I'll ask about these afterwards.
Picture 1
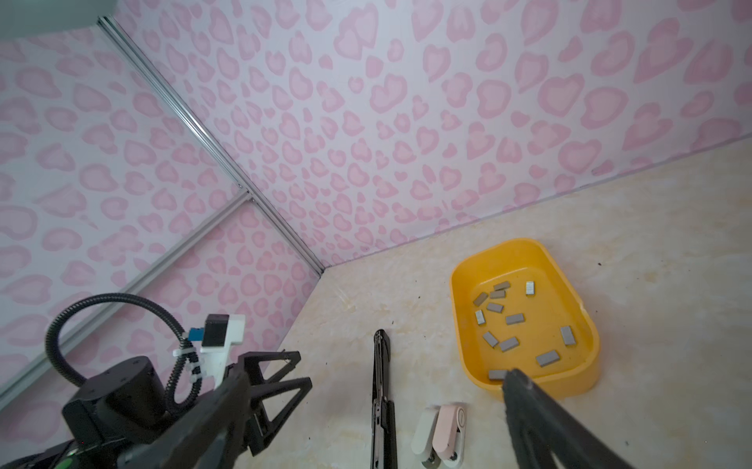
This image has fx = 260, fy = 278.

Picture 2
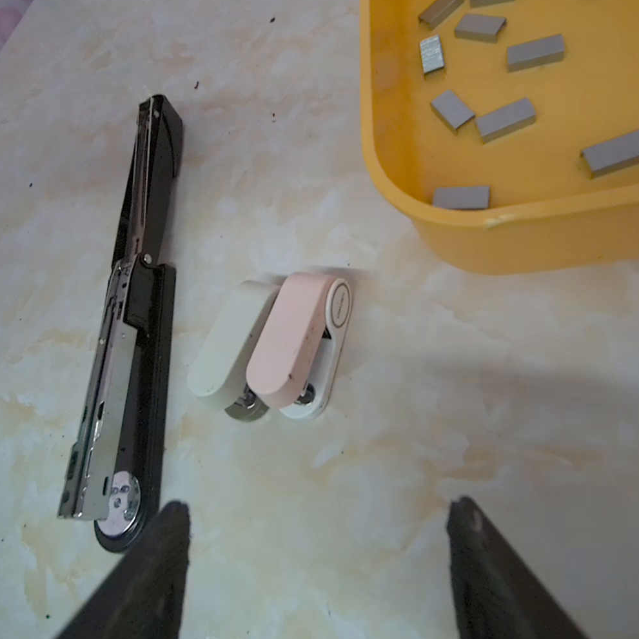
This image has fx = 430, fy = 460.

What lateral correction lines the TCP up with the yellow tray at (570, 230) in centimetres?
right: 8.8 cm

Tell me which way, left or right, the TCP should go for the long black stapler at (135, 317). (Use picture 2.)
left

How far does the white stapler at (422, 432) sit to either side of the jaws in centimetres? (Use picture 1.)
right: 7.0 cm

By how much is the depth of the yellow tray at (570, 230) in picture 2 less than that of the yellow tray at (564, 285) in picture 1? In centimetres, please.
22.1 cm

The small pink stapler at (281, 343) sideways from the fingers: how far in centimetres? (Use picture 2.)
left: 1.2 cm

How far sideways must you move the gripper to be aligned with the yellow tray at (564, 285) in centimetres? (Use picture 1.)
right: 26.9 cm

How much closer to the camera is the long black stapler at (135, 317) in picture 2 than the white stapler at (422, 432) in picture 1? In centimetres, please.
10.5 cm

